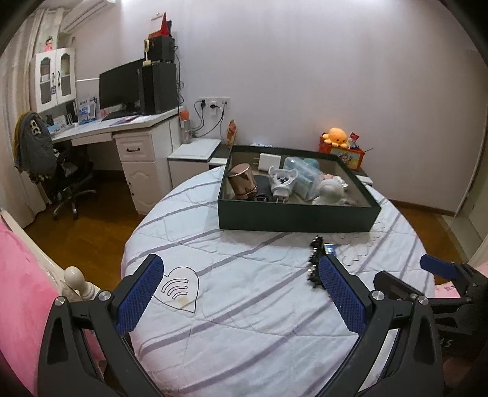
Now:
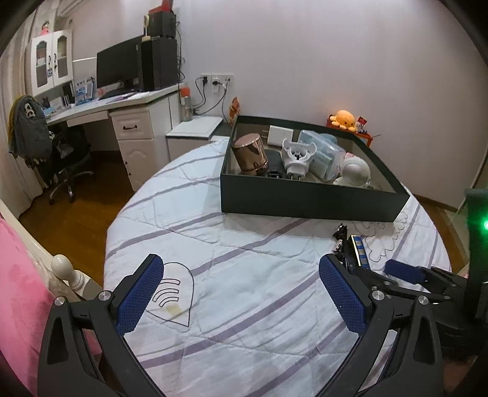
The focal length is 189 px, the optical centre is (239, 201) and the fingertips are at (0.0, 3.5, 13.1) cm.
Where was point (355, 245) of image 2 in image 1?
[328, 252]
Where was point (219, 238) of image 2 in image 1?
[217, 248]
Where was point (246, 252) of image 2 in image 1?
[238, 259]
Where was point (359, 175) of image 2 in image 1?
[334, 194]
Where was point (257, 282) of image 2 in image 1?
[246, 281]
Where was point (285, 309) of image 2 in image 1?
[268, 300]
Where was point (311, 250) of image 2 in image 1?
[290, 257]
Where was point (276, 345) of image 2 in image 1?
[260, 326]
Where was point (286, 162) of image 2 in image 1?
[272, 186]
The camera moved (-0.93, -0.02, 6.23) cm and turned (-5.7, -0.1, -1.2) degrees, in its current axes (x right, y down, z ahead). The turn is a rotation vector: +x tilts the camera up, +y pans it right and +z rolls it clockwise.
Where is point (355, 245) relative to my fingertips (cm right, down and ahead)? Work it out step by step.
Match in image 1: (328, 252)
Lens distortion: too large to triangulate
Estimated depth ~ 18.0 cm
Right of the camera ~ 13.2 cm
Down from the camera ~ 5.0 cm
From the fingertips = (right, down, depth) - fingertips = (13.2, 5.0, 18.0) - (0.0, 3.5, 13.1) = (13.2, 1.5, 4.9) cm
Between the fingers? no
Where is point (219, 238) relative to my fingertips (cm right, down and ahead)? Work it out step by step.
Match in image 1: (217, 248)
Lens distortion: too large to triangulate
Estimated depth ~ 20.2 cm
Right of the camera = (x - centre x) * depth / focal length = (219 - 239) * 20.2 / 189 = -2.1 cm
Down from the camera = (y - centre y) * depth / focal length = (238 - 201) * 20.2 / 189 = 4.0 cm
From the fingertips = (right, down, depth) - fingertips = (-2.1, 4.0, 20.2) - (0.0, 3.5, 13.1) = (-2.1, 0.5, 7.1) cm
Between the fingers? no
